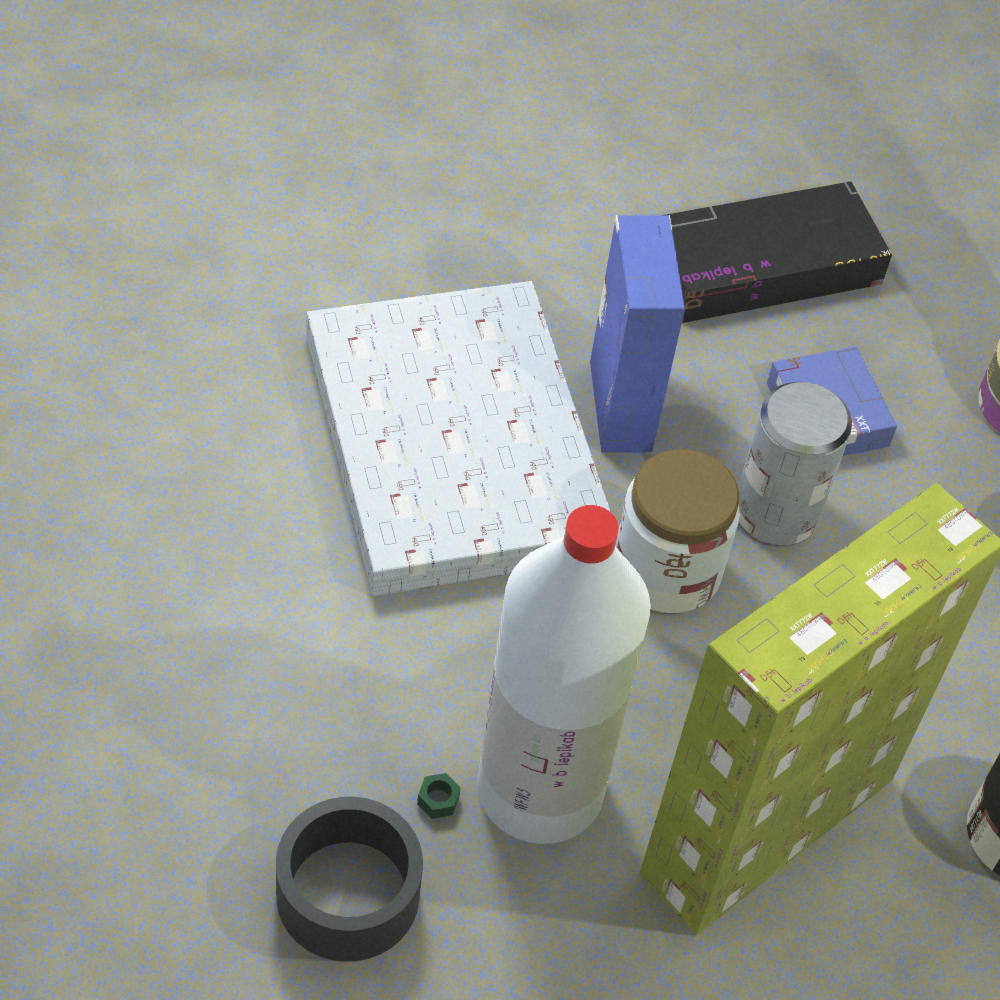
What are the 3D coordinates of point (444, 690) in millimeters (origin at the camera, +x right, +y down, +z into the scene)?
(-39, 135, 1490)

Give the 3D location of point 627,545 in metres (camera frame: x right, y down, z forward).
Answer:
(0.091, 0.033, 1.506)

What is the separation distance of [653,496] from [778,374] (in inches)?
8.94

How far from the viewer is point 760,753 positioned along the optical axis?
119.7cm

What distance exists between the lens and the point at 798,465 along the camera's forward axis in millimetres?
1501

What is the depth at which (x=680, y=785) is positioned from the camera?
4.263 feet

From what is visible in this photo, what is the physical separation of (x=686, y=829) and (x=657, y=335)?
377mm

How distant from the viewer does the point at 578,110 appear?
1.845 meters

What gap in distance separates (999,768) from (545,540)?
14.22 inches

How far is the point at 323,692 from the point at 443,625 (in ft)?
0.337

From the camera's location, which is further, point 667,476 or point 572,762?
point 667,476

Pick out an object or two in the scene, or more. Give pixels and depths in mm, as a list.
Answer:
- jar (679,527): 1463 mm
- box (776,250): 1713 mm

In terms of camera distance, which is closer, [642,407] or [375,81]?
[642,407]

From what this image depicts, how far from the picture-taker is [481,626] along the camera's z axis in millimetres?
1523

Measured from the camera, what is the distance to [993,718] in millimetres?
1512

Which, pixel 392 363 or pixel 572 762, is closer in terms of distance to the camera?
pixel 572 762

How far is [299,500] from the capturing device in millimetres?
1576

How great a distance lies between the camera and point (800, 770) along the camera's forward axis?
4.195 ft
